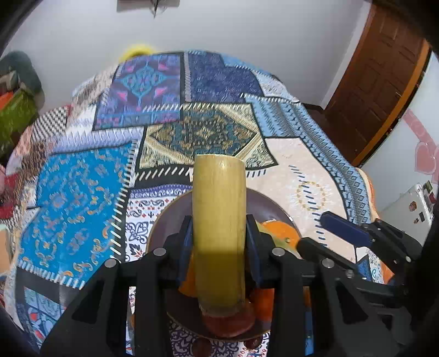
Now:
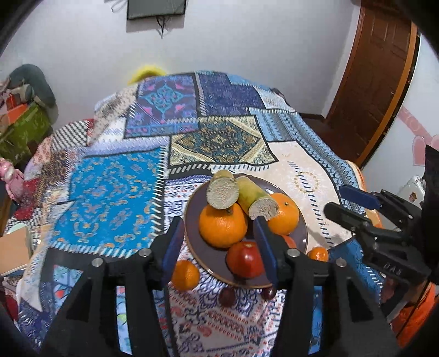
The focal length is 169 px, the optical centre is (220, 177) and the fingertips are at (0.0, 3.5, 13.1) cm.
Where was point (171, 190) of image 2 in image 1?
[135, 207]
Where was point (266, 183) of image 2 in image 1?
[261, 198]
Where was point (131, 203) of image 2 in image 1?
[89, 222]
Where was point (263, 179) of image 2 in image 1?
[257, 191]
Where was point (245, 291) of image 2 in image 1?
[224, 341]
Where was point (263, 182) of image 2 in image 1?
[257, 196]
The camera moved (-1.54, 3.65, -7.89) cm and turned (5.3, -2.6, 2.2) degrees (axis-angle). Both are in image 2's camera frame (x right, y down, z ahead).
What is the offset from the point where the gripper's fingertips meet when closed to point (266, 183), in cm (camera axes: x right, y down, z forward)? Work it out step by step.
In image 1: (261, 198)
Lens distortion: small
With the camera's turn undone = (261, 198) rotated by (-5.3, 2.6, -2.2) degrees = (271, 213)
Disparity in y = 213 - 183 = 30 px
Pixels from centre = 213 - 177 = 36 px
Depth = (focal length · move down - pixels from centre · move ahead) / disparity = (169 · 3.65 - 36 · (-7.89)) / 30 = (616.85 - (-284.04)) / 30 = 900.89 / 30 = 30.0 cm
Right of the camera ≈ 8.5 cm
Down from the camera ≈ 1.2 cm
Offset = (right, down, depth) - fingertips = (8.5, 1.2, 30.0) - (0.0, 3.5, 13.1) = (8.5, -2.3, 16.9) cm
If I closed now, would that point be between the fingertips? no
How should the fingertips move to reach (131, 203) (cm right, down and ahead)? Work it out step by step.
In image 1: (89, 222)
Lens distortion: too large to triangulate
Depth ≈ 24.2 cm
Right of the camera ≈ -14.2 cm
Down from the camera ≈ 4.2 cm
Offset = (right, down, depth) - fingertips = (-14.2, 4.2, 24.2) - (0.0, 3.5, 13.1) = (-14.2, 0.7, 11.1) cm
If I closed now, would that point be between the fingertips? no
